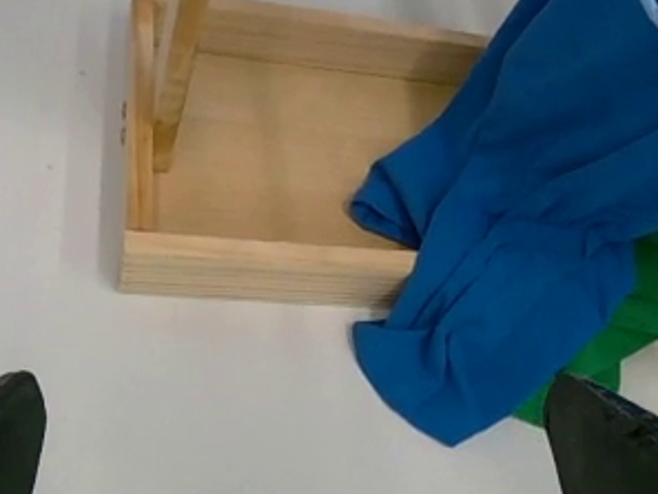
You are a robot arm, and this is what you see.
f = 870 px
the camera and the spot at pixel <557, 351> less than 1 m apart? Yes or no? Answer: Yes.
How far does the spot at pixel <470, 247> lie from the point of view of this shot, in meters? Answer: Around 0.589 m.
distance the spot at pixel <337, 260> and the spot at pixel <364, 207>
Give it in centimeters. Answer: Around 9.5 cm.
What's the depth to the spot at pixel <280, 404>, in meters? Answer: Around 0.548 m.
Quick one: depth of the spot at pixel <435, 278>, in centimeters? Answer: Around 57.2 cm.
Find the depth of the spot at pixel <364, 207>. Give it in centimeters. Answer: Around 64.2 cm.
